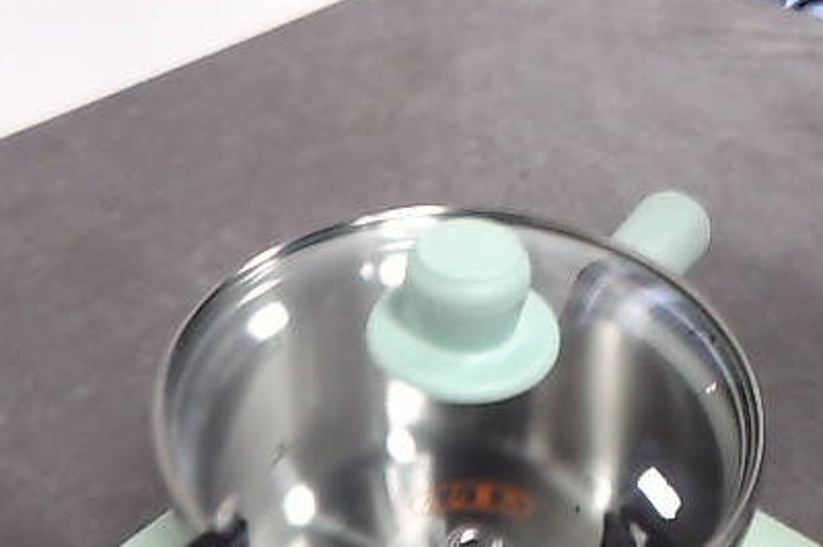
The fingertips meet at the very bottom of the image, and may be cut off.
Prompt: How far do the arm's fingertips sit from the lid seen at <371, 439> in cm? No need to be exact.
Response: around 16 cm

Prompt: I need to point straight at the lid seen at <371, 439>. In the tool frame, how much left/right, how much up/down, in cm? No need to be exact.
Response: 2 cm left; 6 cm down

